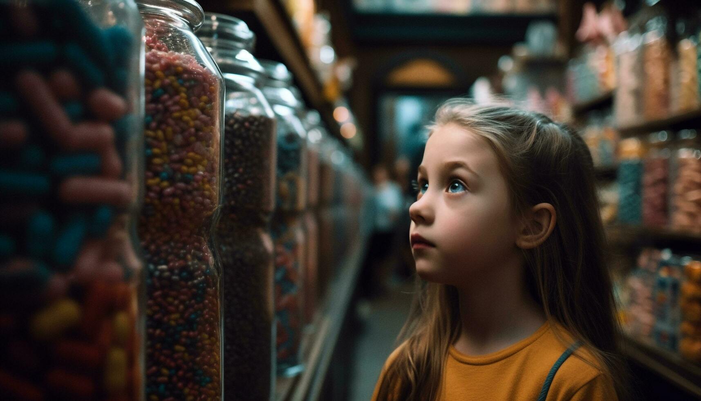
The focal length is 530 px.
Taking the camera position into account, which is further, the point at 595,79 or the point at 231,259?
the point at 595,79

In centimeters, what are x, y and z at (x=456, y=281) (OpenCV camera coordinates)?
(13, 10, 67)

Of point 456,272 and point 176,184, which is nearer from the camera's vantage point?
point 176,184

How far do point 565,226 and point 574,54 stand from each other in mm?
3279

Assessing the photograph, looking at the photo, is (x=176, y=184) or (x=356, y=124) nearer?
(x=176, y=184)

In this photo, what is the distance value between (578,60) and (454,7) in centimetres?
359

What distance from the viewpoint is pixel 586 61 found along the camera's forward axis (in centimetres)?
283

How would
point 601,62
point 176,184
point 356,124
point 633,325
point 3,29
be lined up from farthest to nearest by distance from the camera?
point 356,124 > point 601,62 > point 633,325 > point 176,184 > point 3,29

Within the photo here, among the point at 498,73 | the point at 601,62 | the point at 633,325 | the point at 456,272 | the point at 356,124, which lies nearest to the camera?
the point at 456,272

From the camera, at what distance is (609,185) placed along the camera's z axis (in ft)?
9.06

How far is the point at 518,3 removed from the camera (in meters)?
6.12

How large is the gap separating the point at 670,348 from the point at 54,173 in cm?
190

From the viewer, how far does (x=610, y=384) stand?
0.61m

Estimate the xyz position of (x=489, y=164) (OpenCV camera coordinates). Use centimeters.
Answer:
(17, -5, 67)

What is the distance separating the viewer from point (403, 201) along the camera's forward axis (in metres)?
5.92

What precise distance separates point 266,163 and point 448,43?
247 inches

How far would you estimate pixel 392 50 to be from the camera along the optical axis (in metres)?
6.73

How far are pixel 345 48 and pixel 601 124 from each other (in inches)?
132

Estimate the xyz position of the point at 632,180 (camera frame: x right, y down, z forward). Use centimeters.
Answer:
(112, -8, 212)

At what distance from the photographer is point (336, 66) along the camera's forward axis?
157 inches

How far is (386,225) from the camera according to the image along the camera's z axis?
555 cm

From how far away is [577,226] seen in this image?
2.37 ft

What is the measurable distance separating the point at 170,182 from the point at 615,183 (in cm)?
263
